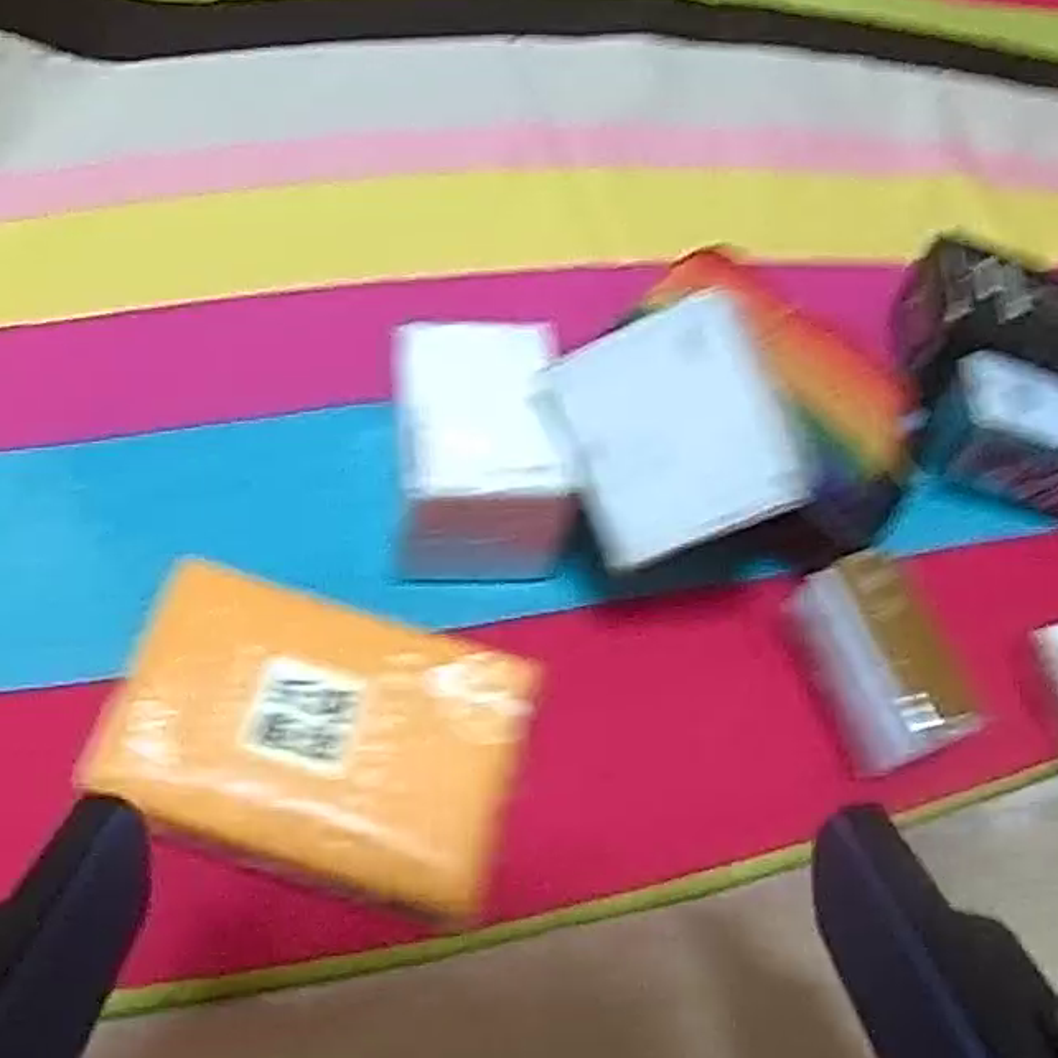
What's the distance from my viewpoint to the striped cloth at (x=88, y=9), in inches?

about 12.4 in

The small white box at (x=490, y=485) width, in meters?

about 0.032 m

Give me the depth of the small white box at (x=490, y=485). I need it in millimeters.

about 196 mm

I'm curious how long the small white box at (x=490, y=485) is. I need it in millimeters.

about 55 mm

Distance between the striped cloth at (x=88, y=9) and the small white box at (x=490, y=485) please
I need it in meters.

about 0.263 m

